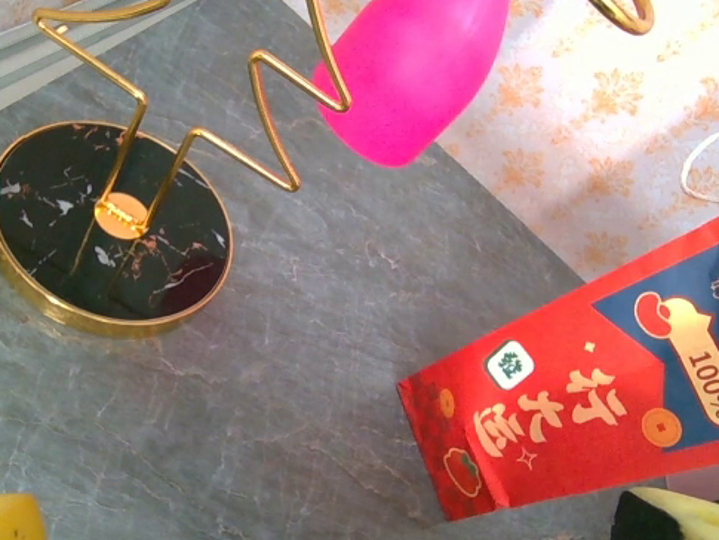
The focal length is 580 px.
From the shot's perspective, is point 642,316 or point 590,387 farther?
point 590,387

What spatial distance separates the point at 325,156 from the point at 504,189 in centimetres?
26.0

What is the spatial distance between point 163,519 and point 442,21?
0.30 m

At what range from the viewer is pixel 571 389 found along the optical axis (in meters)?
0.35

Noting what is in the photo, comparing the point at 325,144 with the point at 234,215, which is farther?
the point at 325,144

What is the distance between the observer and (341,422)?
415 mm

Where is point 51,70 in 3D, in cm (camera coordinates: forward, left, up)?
(42.2, 22.8, 14.8)

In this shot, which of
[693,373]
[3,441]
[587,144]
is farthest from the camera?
[587,144]

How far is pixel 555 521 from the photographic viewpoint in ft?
1.62

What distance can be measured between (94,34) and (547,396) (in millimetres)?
440

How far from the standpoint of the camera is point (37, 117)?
392 mm

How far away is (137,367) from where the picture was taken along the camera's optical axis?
345 millimetres

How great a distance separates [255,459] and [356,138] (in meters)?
0.21

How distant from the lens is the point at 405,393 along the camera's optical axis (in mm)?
455

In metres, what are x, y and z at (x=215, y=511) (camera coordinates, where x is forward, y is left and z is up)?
(0.330, 0.085, -0.142)

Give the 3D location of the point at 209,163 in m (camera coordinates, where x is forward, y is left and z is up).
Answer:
(0.464, 0.120, 0.085)

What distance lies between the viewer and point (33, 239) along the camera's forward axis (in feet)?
1.07

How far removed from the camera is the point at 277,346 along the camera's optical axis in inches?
16.36

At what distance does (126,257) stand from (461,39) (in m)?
0.23

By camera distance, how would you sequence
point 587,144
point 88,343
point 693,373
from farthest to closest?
point 587,144 → point 88,343 → point 693,373

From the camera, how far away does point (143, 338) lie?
35.6 cm

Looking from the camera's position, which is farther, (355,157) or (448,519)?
(355,157)

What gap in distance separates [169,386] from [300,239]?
0.18 metres
